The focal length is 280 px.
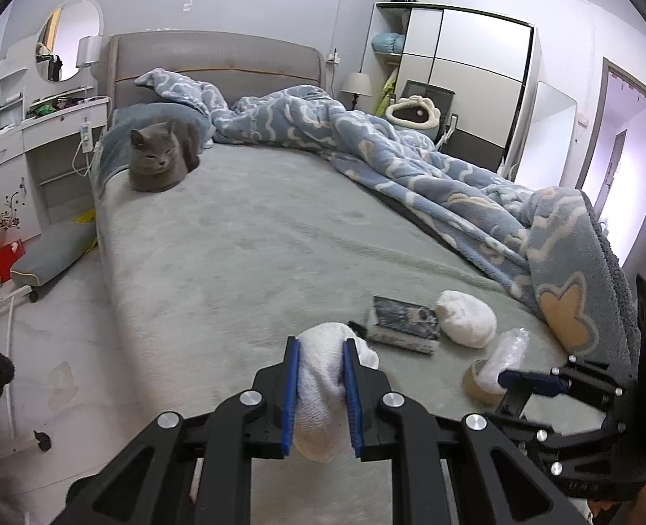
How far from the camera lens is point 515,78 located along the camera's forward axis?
129.6cm

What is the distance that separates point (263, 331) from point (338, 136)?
0.690 m

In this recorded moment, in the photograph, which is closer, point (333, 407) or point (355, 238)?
point (333, 407)

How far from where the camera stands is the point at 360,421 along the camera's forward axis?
0.070 metres

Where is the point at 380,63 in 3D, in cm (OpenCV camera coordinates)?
(58.1, -202.0, 220.5)

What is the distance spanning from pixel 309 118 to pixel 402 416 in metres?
0.900

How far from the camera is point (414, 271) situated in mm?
373

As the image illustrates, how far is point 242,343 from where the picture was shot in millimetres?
234

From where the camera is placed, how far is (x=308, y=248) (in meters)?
0.377

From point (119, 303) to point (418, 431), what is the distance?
0.374 metres

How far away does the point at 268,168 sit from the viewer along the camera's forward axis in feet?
2.225

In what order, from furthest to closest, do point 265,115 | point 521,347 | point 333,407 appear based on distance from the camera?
point 265,115, point 521,347, point 333,407

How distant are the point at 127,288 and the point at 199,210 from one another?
0.192 meters

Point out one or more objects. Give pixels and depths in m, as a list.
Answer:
- white cloth wad [323,383]: 0.100 m

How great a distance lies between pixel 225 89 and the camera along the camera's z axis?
4.346 ft

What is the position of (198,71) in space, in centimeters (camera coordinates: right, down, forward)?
(-69.8, -109.3, 116.5)

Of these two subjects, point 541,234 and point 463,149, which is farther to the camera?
point 463,149

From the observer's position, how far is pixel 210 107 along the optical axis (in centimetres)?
94.0
